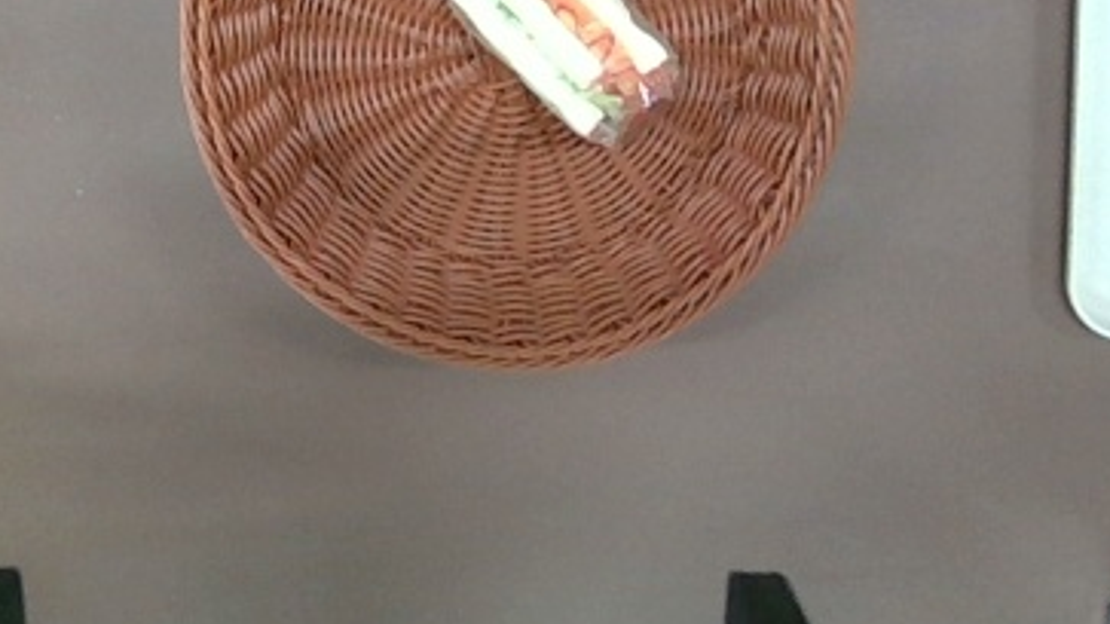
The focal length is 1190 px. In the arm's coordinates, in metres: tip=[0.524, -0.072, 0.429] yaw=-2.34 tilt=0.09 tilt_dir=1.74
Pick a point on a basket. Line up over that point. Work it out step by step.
Basket: at (313, 163)
Spot straight below the gripper: (489, 110)
Offset right in the image ≈ -0.086 m
Offset up in the image ≈ -0.026 m
Image right, in the arm's axes = (cos(yaw), sin(yaw)) = (cos(-2.34), sin(-2.34)) = (-0.696, -0.718)
Image up, in the arm's axes = (-sin(yaw), cos(yaw)) = (0.718, -0.696)
Move = offset right · image right + offset up · image up = -0.086 · (-0.696, -0.718) + (-0.026) · (0.718, -0.696) = (0.041, 0.080) m
New position = tip + move = (0.524, -0.072) + (0.041, 0.080) = (0.565, 0.008) m
Length of the move = √(0.041² + 0.080²) = 0.090 m
Lined up before the move (within 0.02 m)? 0.090 ≥ 0.02, so no
